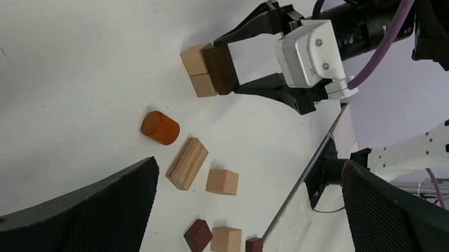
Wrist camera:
<question>Hey, can you tell me if the tan cube at pixel <222, 181> is narrower than 2.3 cm?</question>
<answer>no</answer>
<question>In the camera's frame, what displacement brings the tan cube at pixel <222, 181> to where the small reddish-brown cube at pixel <199, 235> is? Give left/right, up/down and forward/back. Measure in centimetres. Use signs: + is right and down and forward.</question>
<answer>(-2.7, +6.3, -2.5)</answer>
